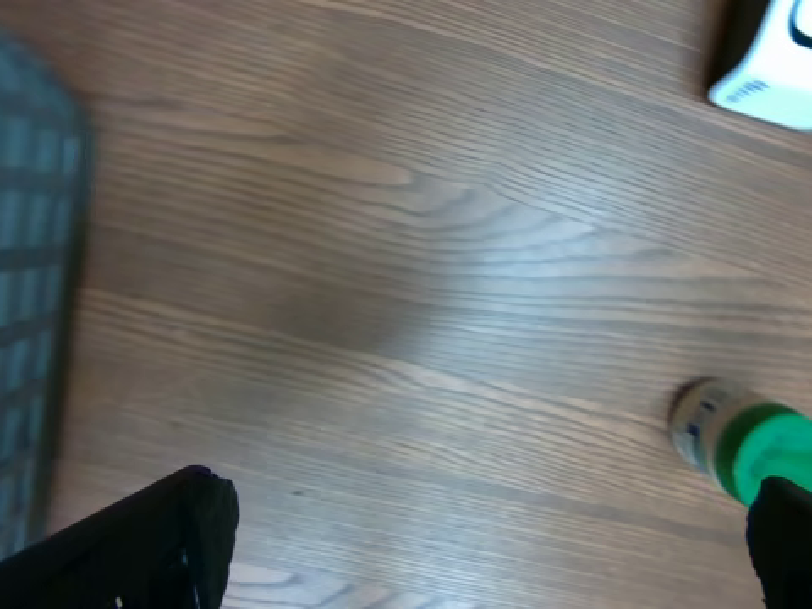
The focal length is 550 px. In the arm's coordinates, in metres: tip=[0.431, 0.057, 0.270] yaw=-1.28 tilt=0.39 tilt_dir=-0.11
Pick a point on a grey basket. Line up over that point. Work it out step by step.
Grey basket: at (16, 132)
Where the gripper would land: (420, 316)
Gap right in the picture: about -0.179 m
Gap up in the picture: about 0.093 m
Picture right, in the arm's axes = (cos(yaw), sin(yaw)) = (cos(-1.28), sin(-1.28)) = (0.287, -0.958)
Picture up, in the arm's axes = (-sin(yaw), cos(yaw)) = (0.958, 0.287)
Move = gap right * picture right + gap up * picture up = -0.179 * (0.287, -0.958) + 0.093 * (0.958, 0.287) = (0.038, 0.198) m
Target = tip + move = (0.431, 0.057) + (0.038, 0.198) = (0.469, 0.255) m
Length of the move = sqrt(0.038^2 + 0.198^2) = 0.202 m
Lined up already (within 0.02 m)? 0.202 >= 0.02, so no
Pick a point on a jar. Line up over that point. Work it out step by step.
Jar: at (745, 438)
Where the gripper would land: (420, 316)
Gap right in the picture: about 0.184 m
Gap up in the picture: about -0.065 m
Picture right, in the arm's axes = (cos(yaw), sin(yaw)) = (cos(-1.28), sin(-1.28)) = (0.287, -0.958)
Picture up, in the arm's axes = (-sin(yaw), cos(yaw)) = (0.958, 0.287)
Move = gap right * picture right + gap up * picture up = 0.184 * (0.287, -0.958) + (-0.065) * (0.958, 0.287) = (-0.009, -0.195) m
Target = tip + move = (0.431, 0.057) + (-0.009, -0.195) = (0.422, -0.138) m
Length of the move = sqrt((-0.009)^2 + (-0.195)^2) = 0.195 m
Lined up already (within 0.02 m)? 0.195 >= 0.02, so no
